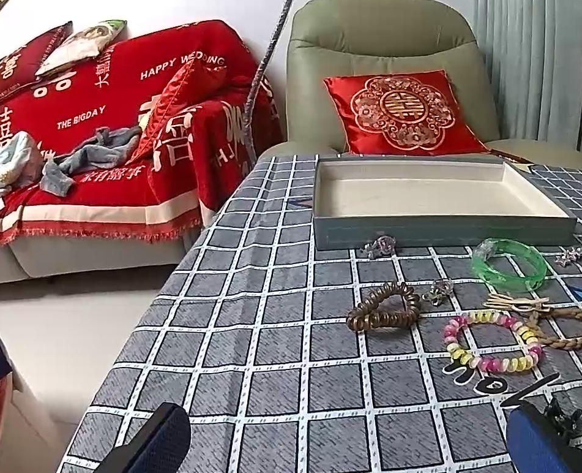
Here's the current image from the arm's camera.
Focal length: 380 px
**Question:** Of point (281,389) and point (231,308), is the latter farther from the camera?
**Answer:** yes

**Question:** What's the range from the camera to point (85,318)? No need to be exact. Spell it out.
**Answer:** one hundred twenty-six centimetres

**Question:** Between point (303,389) and point (380,2), which is at greater depth?
**Answer:** point (380,2)

**Question:** How much distance separates the camera from point (360,371)? No need to be exact. Spell it out.
**Answer:** twenty-three centimetres

**Question:** Tell me the distance from the viewpoint to point (459,35). No need to be exact. Spell it out.
**Answer:** one hundred twenty-three centimetres

